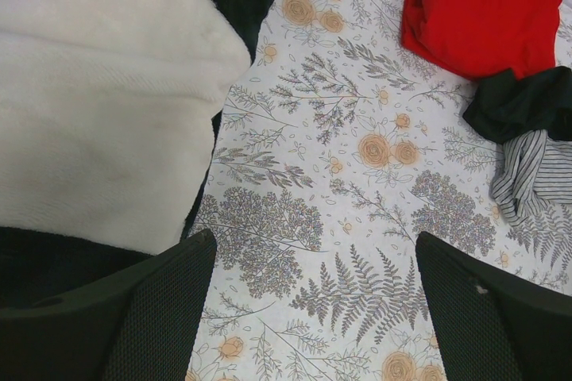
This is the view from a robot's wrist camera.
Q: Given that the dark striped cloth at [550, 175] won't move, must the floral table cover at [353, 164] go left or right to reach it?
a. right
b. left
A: a
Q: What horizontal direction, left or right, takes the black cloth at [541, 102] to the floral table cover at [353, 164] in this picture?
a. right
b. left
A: b
